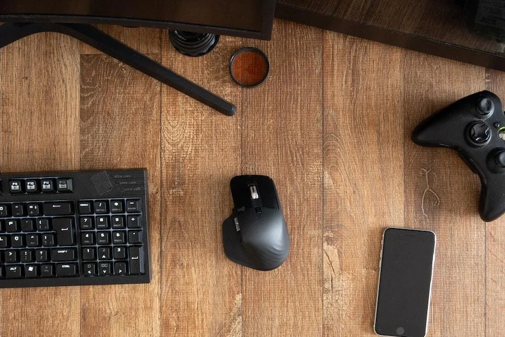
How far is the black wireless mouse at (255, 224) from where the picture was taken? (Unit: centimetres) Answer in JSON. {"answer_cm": 95.6}
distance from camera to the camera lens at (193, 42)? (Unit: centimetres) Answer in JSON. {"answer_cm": 98.7}
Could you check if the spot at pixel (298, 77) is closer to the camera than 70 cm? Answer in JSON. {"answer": false}
